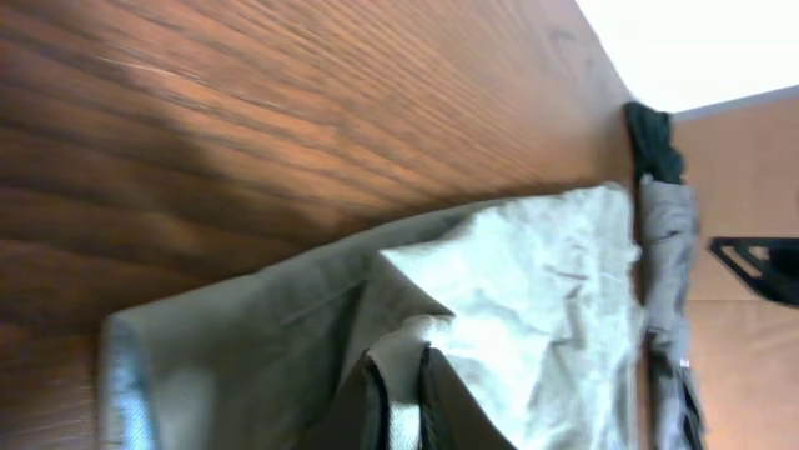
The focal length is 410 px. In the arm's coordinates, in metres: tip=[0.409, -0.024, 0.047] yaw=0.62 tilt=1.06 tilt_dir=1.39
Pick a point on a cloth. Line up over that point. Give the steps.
Cloth: pixel (229, 356)
Going straight down, the gripper lands at: (277, 353)
Gap right in the picture ≈ -0.016 m
Gap up in the picture ≈ 0.000 m
Picture right, in the arm's axes = (cos(yaw), sin(yaw)) = (cos(0.62), sin(0.62)) = (0.814, 0.581)
Picture up, in the arm's axes = (-sin(yaw), cos(yaw)) = (-0.581, 0.814)
Move = gap right × picture right + gap up × picture up = -0.016 × (0.814, 0.581) + 0.000 × (-0.581, 0.814) = (-0.013, -0.009) m
Target = tip + move = (0.409, -0.024) + (-0.013, -0.009) = (0.396, -0.033) m
Length of the move = √((-0.013)² + (-0.009)²) = 0.016 m
Lined up already (within 0.02 m)? 0.016 < 0.02, so yes
